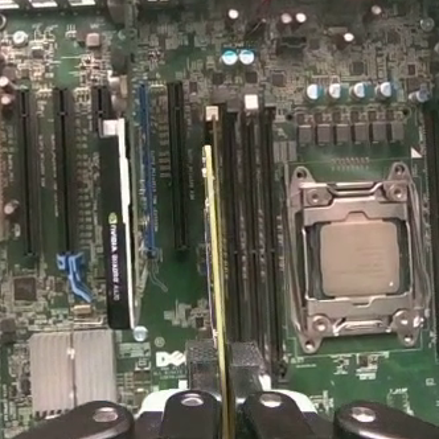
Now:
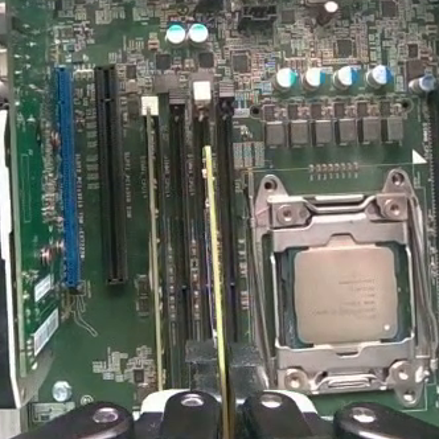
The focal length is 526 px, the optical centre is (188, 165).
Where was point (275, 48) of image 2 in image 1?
[305, 68]
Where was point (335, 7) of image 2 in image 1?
[351, 37]
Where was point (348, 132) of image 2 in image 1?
[361, 134]
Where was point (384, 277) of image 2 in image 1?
[389, 245]
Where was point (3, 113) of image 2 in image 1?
[121, 120]
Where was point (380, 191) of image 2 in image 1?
[386, 179]
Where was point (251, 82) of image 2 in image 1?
[286, 95]
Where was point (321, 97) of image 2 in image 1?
[341, 106]
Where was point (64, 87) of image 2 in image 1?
[144, 99]
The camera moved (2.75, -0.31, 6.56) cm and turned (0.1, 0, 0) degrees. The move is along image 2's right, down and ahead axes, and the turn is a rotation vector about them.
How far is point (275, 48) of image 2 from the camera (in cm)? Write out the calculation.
In image 1: (305, 68)
Lens distortion: small
With the camera's turn undone = (305, 68) rotated by (-0.1, 0, 0) degrees = (305, 69)
Disparity in x = 305 - 275 = 30 px
Pixels from centre = 305 - 188 = 117 px
Depth = (focal length * move right - pixels from centre * move ahead) / disparity = (526 * 2.75 - 117 * 6.56) / 30 = (1446.5 - 767.52) / 30 = 678.98 / 30 = 22.6 cm
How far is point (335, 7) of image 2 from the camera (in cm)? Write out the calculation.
In image 1: (351, 37)
Lens distortion: small
With the camera's turn undone = (351, 37) rotated by (-0.1, 0, 0) degrees = (351, 38)
Disparity in y = 38 - 7 = 31 px
Pixels from centre = 38 - 165 = -127 px
Depth = (focal length * move down - pixels from centre * move ahead) / disparity = (526 * (-0.31) - (-127) * 6.56) / 31 = (-163.06 - (-833.12)) / 31 = 670.06 / 31 = 21.6 cm
